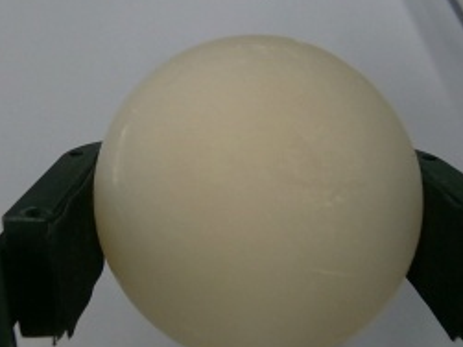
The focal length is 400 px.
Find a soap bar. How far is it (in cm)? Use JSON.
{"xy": [259, 179], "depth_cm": 6.8}
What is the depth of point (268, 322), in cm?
6.7
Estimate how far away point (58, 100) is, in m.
0.16
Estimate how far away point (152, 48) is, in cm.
16.4
